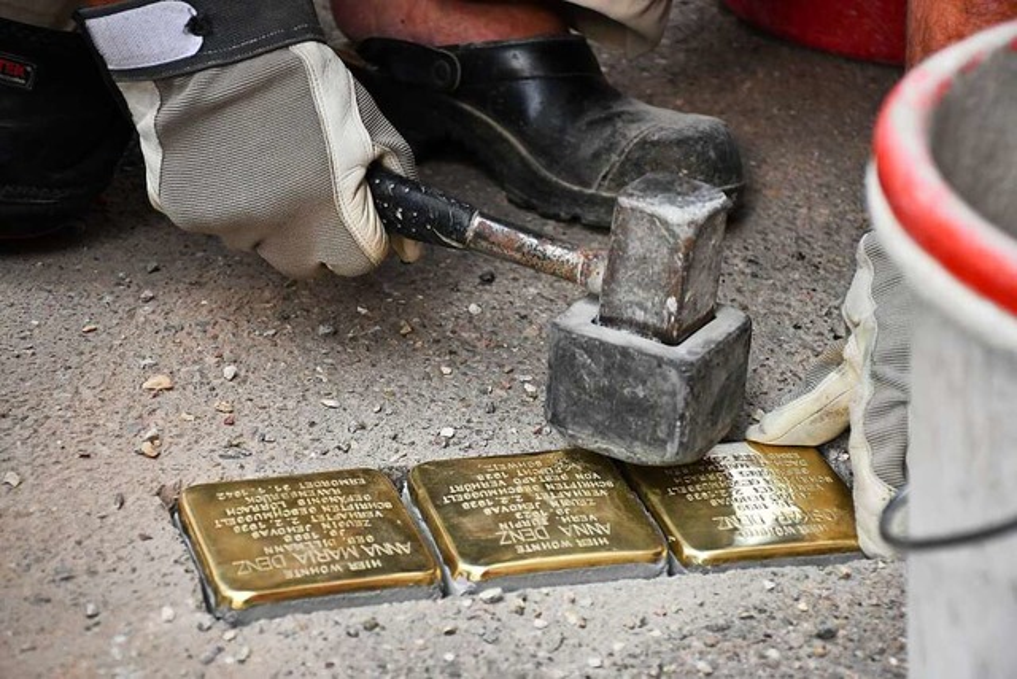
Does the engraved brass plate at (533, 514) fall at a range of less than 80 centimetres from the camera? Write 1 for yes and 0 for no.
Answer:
0
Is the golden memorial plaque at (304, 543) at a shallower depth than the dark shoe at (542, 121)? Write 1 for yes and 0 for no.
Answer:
1
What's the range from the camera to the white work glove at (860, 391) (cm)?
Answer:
~99.4 centimetres
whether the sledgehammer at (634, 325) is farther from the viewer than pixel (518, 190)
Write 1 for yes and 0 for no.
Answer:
0
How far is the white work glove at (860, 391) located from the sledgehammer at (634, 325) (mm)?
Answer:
~110 millimetres
